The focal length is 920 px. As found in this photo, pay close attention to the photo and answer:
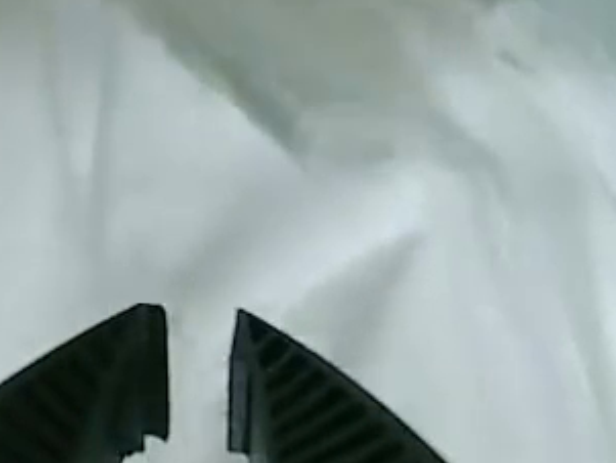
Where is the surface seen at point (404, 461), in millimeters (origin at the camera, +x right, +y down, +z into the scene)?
(10, 25, 103)

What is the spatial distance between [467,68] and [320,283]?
4.7cm

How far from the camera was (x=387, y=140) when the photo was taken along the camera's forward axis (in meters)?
0.159

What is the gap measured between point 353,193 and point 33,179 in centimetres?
5.7

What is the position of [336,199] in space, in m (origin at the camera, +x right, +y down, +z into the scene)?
(0.005, -0.006, 0.164)

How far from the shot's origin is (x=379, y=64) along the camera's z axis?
0.501 feet

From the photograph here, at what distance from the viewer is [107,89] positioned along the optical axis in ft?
0.500

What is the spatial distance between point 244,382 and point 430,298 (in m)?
0.061

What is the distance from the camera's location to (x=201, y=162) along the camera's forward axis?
0.159m

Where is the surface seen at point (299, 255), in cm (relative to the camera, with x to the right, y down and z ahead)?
(-0.2, 0.4, 16.9)

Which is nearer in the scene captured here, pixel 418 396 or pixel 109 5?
pixel 109 5

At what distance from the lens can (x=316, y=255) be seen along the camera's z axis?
0.169 m

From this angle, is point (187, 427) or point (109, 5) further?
point (187, 427)

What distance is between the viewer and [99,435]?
108mm

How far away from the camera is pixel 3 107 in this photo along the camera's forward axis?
153mm

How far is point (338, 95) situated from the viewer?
0.155m

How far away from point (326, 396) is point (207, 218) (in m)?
0.058

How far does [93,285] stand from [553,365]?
0.291 feet

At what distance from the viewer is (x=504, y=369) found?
0.598ft

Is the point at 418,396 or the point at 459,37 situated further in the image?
the point at 418,396

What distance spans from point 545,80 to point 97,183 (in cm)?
7.8
